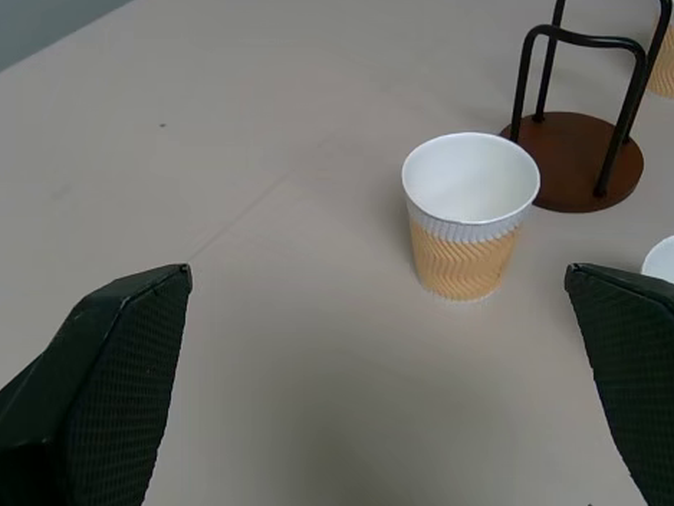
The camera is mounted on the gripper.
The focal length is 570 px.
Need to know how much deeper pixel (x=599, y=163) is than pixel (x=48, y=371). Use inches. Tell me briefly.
Depth difference is 13.6 inches.
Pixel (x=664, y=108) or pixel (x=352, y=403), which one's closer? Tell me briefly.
Pixel (x=352, y=403), I think.
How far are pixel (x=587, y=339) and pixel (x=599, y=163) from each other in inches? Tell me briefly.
About 13.8 inches.
